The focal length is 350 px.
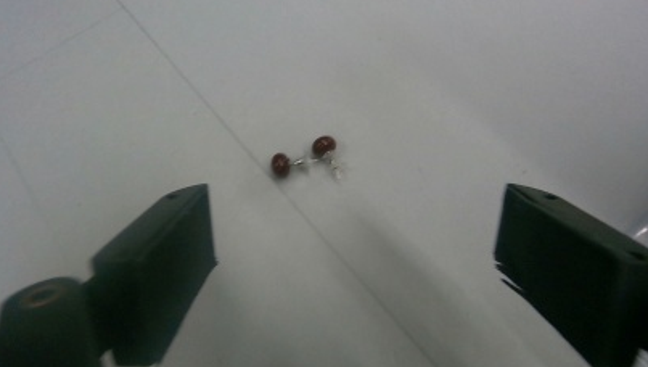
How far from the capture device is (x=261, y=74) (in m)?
0.18

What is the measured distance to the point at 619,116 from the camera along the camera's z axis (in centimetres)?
16.5

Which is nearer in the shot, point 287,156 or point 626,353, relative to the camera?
point 626,353

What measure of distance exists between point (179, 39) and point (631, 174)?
0.23m

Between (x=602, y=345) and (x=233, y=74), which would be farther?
(x=233, y=74)

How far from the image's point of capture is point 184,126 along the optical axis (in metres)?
0.17

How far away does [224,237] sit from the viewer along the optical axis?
15.2 cm

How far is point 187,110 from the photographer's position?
177 mm

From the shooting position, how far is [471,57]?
181mm

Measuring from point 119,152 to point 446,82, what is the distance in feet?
0.54

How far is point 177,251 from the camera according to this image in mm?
77

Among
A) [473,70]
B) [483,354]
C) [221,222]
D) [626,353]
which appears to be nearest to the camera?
[626,353]

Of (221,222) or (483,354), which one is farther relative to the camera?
(221,222)

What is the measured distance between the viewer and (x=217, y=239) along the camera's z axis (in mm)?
152

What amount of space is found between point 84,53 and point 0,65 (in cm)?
4.6

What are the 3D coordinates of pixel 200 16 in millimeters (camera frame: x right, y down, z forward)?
(-72, -96, 200)

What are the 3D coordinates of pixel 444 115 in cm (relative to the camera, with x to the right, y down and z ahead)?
(5.8, -3.3, 16.9)

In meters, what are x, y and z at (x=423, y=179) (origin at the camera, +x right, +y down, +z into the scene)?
(0.045, -0.002, 0.158)

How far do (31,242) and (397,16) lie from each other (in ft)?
0.70

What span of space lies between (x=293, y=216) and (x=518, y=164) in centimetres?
10.4

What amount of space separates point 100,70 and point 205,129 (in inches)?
2.95

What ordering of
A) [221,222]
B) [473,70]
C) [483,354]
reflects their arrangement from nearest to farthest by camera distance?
[483,354] → [221,222] → [473,70]

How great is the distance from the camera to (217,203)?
0.518 feet
